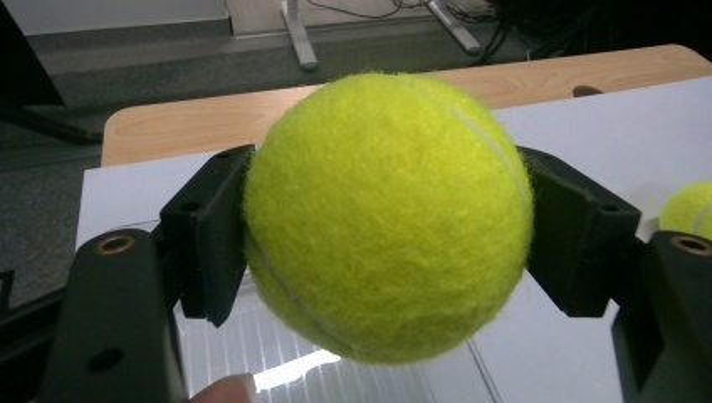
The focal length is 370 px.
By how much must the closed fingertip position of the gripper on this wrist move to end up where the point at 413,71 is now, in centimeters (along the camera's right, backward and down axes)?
(25.3, -151.1, -57.6)

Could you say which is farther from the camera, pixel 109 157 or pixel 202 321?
pixel 109 157

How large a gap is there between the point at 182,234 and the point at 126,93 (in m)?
1.579

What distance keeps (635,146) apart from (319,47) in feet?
4.884

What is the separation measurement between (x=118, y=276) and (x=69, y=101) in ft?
5.344

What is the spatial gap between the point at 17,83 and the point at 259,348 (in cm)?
127.8

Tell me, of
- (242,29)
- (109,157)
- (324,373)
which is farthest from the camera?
(242,29)

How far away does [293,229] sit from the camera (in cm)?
7.9

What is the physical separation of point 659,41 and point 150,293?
1674mm

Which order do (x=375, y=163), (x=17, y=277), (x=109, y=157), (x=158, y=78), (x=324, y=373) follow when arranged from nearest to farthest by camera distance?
(x=375, y=163) < (x=324, y=373) < (x=109, y=157) < (x=17, y=277) < (x=158, y=78)

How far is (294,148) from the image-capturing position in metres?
0.081

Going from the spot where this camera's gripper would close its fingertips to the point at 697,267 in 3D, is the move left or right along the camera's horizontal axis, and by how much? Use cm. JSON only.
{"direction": "right", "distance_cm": 5.7}

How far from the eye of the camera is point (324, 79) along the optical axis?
4.940ft

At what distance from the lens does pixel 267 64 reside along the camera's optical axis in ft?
5.076

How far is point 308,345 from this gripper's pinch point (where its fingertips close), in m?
0.154

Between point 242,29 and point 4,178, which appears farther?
point 242,29

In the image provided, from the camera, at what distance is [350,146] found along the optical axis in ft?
0.248

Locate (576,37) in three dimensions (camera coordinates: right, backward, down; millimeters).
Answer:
(853, -1397, -634)

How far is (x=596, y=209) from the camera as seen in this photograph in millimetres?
76

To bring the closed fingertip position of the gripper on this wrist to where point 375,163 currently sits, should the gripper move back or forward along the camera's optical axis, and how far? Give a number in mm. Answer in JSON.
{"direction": "back", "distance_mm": 34}

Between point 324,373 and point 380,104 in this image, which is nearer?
point 380,104

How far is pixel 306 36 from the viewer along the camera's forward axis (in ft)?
5.336

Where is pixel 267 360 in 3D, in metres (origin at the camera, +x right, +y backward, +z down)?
(-0.053, -0.218, 0.095)

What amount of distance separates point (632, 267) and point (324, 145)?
0.069m

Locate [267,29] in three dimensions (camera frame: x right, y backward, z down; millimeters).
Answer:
(-413, -1700, -808)

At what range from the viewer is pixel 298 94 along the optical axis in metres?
0.405

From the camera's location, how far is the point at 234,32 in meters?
1.659
